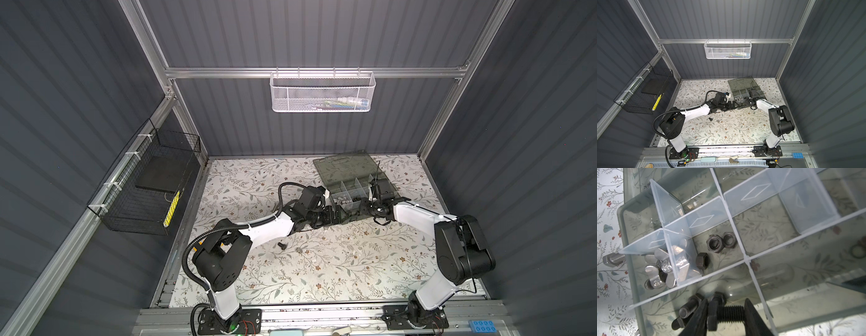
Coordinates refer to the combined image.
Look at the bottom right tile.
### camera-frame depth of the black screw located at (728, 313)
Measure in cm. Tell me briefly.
Looks like 8.4 centimetres.

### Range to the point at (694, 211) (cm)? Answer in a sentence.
I'd estimate 9.8 centimetres.

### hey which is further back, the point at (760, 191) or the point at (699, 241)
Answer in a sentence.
That's the point at (699, 241).

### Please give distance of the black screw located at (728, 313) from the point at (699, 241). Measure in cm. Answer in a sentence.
It comes to 10.7 centimetres.

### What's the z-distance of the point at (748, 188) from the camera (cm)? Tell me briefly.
Somewhere near 9.7 centimetres.

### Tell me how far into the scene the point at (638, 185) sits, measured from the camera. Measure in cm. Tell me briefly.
Depth: 19.9 centimetres.

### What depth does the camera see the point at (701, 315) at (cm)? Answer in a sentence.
That's 7.0 centimetres.

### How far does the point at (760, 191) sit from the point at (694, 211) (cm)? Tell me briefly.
roughly 7.9 centimetres

